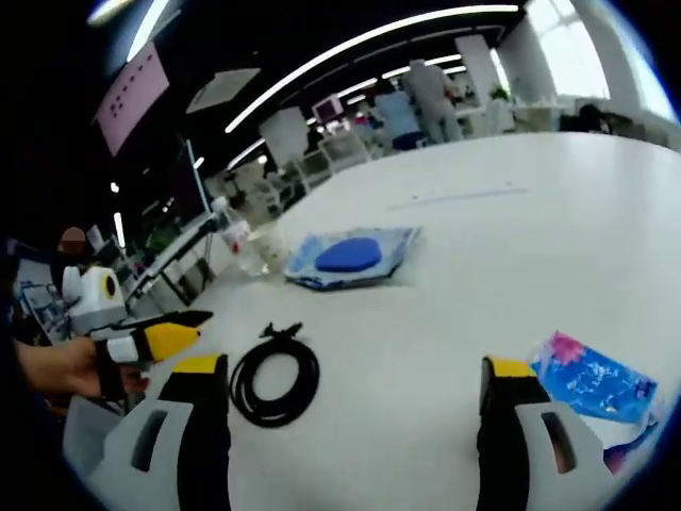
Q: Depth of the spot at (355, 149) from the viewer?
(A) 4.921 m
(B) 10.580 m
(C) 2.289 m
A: C
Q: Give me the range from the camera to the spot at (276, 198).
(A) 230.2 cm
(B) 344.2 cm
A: B
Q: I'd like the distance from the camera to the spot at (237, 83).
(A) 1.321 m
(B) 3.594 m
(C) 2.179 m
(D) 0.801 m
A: C
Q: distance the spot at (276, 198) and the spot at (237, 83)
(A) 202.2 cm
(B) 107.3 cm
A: A
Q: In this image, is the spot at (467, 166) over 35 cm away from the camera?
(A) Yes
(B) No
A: A
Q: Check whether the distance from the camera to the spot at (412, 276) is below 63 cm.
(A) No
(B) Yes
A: B
